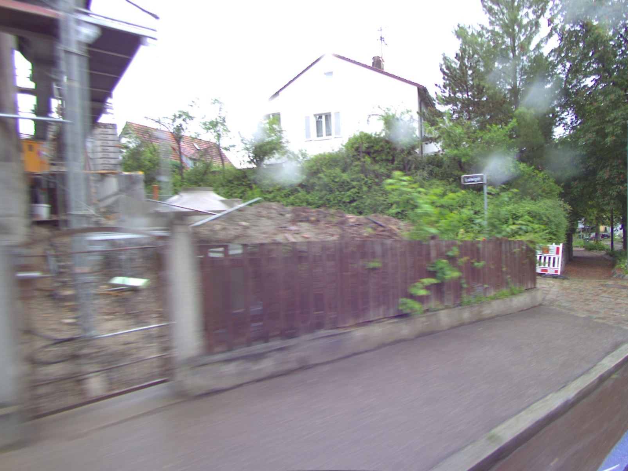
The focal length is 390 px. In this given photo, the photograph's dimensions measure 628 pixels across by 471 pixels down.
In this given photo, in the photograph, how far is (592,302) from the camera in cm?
783

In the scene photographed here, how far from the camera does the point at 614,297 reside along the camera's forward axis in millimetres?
8535

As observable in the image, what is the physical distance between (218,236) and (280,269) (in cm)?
353

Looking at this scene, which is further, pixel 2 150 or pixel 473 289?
pixel 473 289

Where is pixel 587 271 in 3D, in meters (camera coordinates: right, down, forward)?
(10.56, 1.32, 14.55)

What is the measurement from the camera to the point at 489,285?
614 cm

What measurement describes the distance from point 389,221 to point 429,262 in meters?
2.44

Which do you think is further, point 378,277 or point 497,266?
point 497,266

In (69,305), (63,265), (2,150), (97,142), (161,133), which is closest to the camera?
(63,265)

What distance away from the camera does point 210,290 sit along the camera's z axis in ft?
17.9

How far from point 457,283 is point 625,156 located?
13769 mm

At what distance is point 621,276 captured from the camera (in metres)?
12.5

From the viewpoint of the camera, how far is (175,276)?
313 cm

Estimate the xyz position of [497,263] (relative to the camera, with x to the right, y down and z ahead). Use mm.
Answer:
(3078, 447, 6388)

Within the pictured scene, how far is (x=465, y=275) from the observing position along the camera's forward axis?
18.8 ft

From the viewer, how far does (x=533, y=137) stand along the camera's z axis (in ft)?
52.7

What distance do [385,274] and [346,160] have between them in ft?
43.3

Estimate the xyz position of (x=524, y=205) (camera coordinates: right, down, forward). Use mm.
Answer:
(7349, -1004, 13272)

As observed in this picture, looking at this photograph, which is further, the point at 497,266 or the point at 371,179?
the point at 371,179

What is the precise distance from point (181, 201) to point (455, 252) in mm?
6748

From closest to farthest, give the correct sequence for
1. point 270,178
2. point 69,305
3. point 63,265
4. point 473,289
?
point 63,265 → point 473,289 → point 69,305 → point 270,178

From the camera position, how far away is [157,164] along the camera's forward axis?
21.1 m

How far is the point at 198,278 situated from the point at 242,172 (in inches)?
647
